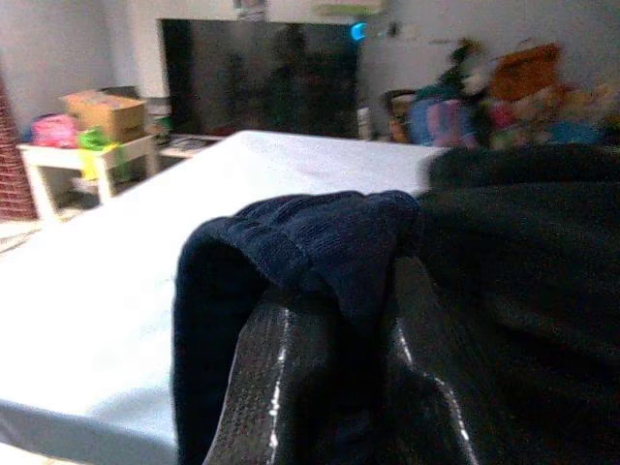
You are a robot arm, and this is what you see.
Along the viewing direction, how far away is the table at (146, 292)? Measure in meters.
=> approximately 0.339 meters
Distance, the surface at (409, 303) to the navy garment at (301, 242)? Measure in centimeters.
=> approximately 2.0 centimeters
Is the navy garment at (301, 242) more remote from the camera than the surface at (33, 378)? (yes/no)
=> no
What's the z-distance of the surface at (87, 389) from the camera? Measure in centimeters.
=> approximately 24.5 centimeters
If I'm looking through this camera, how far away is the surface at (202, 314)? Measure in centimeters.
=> approximately 8.6 centimeters
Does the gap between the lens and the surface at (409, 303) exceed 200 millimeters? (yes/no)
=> no
